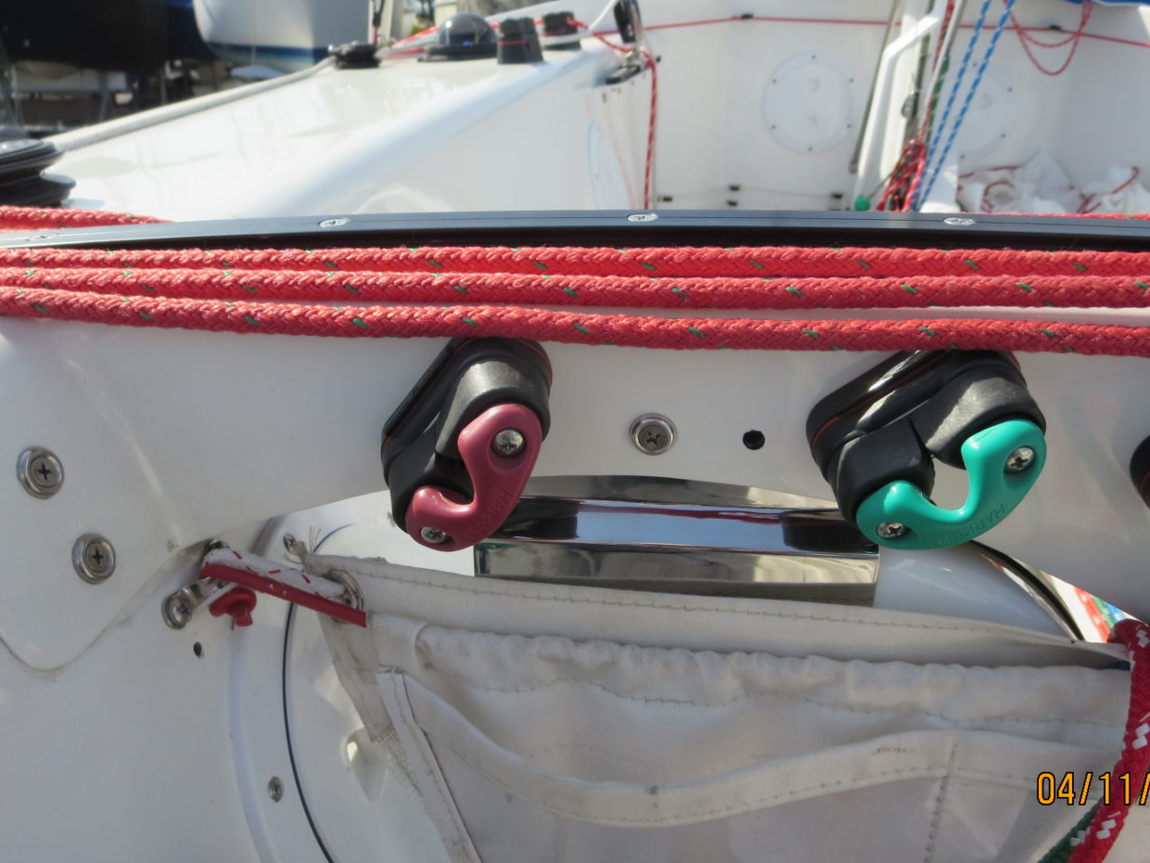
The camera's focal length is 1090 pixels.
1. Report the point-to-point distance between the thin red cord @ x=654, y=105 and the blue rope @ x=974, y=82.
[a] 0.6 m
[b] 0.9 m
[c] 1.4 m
a
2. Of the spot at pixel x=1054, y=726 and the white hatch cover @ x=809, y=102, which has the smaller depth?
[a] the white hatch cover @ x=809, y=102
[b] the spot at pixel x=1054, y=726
b
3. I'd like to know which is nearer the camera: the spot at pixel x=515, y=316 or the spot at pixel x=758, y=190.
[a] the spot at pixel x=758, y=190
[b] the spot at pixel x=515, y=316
b
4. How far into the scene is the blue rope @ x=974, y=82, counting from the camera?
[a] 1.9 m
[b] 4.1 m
a
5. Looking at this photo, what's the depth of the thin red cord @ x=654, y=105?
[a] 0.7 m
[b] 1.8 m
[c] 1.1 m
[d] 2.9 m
b
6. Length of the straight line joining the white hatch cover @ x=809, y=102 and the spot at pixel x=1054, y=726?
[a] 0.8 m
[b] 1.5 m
b
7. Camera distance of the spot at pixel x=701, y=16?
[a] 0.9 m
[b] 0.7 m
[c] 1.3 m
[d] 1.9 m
d
